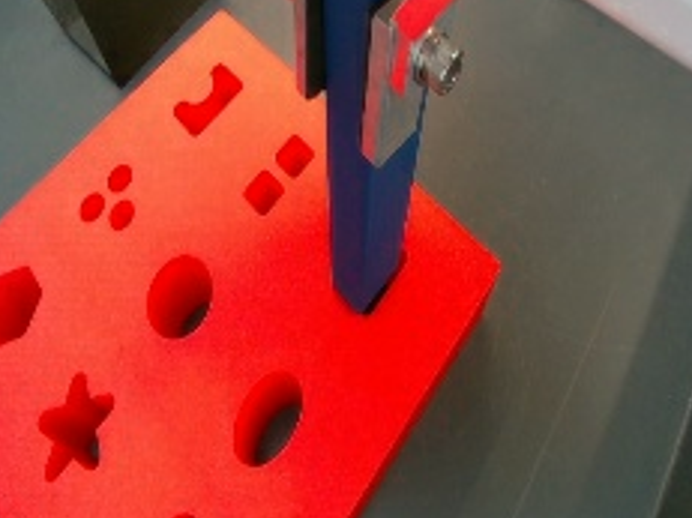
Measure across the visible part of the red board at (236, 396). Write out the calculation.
Physical span ~ 23.3 cm
Opposite edges: (21, 201), (357, 507)
Apparent span = sqrt((357 - 21)**2 + (507 - 201)**2) = 454 px
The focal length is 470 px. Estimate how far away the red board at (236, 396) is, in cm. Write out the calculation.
Distance = focal length * physical span / apparent span = 470 * 23.3 / 454 = 24.1 cm
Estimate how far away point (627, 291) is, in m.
0.28
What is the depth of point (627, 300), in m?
0.27
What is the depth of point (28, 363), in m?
0.24
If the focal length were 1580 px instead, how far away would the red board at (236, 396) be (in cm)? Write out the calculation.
Distance = focal length * physical span / apparent span = 1580 * 23.3 / 454 = 81.1 cm
